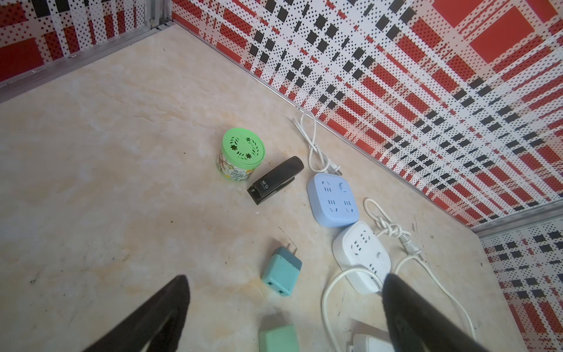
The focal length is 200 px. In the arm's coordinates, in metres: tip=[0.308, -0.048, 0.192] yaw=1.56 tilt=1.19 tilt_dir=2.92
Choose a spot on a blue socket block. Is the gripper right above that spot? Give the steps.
Blue socket block: at (282, 272)
Going straight down, the gripper lands at: (205, 320)
Error right in the image: about 0.082 m
Error up in the image: about 0.051 m
Image right, in the arm's axes = (cos(yaw), sin(yaw)) = (cos(1.56), sin(1.56)) = (0.011, 1.000)
Image up, in the arm's axes = (-sin(yaw), cos(yaw)) = (-1.000, 0.011)
Move = error right * image right + error up * image up = 0.082 * (0.011, 1.000) + 0.051 * (-1.000, 0.011) = (-0.050, 0.083) m
Goal = tip + move = (0.308, -0.048) + (-0.050, 0.083) = (0.258, 0.035) m
Length of the move = sqrt((-0.050)^2 + 0.083^2) = 0.097 m
Lined up (within 0.02 m)? 0.097 >= 0.02, so no
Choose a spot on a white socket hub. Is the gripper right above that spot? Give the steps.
White socket hub: at (358, 250)
Going straight down, the gripper lands at: (205, 320)
Error right in the image: about 0.231 m
Error up in the image: about 0.100 m
Image right, in the arm's axes = (cos(yaw), sin(yaw)) = (cos(1.56), sin(1.56)) = (0.011, 1.000)
Image up, in the arm's axes = (-sin(yaw), cos(yaw)) = (-1.000, 0.011)
Move = error right * image right + error up * image up = 0.231 * (0.011, 1.000) + 0.100 * (-1.000, 0.011) = (-0.097, 0.232) m
Goal = tip + move = (0.308, -0.048) + (-0.097, 0.232) = (0.211, 0.184) m
Length of the move = sqrt((-0.097)^2 + 0.232^2) = 0.251 m
Lined up (within 0.02 m)? 0.251 >= 0.02, so no
